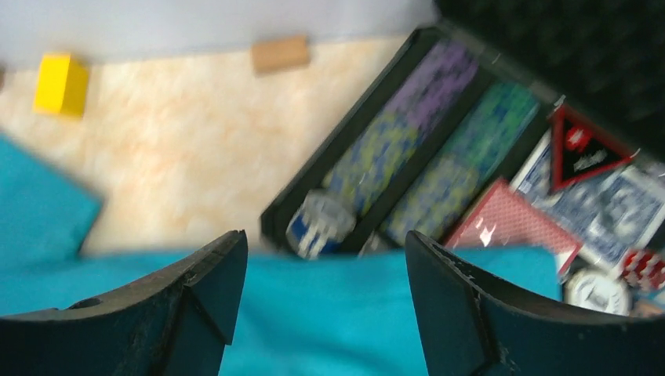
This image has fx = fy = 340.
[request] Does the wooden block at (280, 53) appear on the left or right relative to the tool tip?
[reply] left
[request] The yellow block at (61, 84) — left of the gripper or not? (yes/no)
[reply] Yes
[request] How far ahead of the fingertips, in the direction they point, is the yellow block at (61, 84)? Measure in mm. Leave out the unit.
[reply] 176
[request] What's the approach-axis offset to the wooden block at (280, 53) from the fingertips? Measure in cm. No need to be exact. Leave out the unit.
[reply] 21
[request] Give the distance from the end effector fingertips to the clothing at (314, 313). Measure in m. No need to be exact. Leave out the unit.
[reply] 0.10
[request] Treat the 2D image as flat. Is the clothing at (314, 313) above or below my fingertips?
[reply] Below
